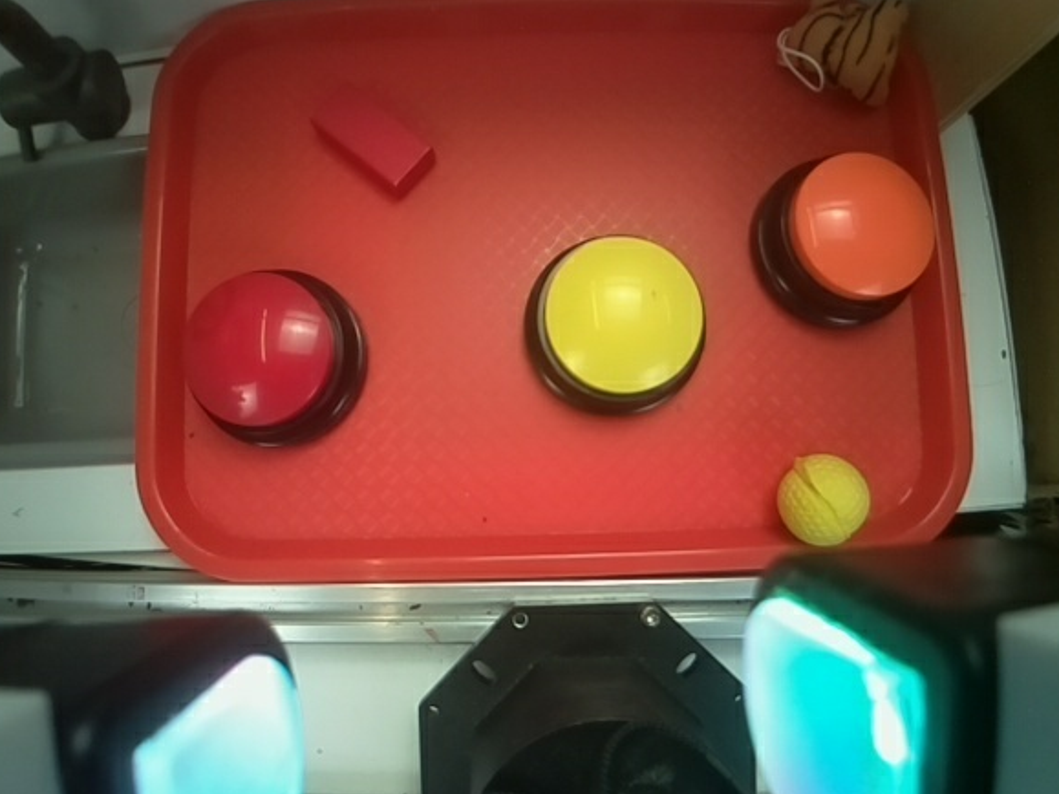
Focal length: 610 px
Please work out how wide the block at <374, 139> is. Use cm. 3 cm, roughly.
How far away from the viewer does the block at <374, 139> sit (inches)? Its depth is about 12 in.
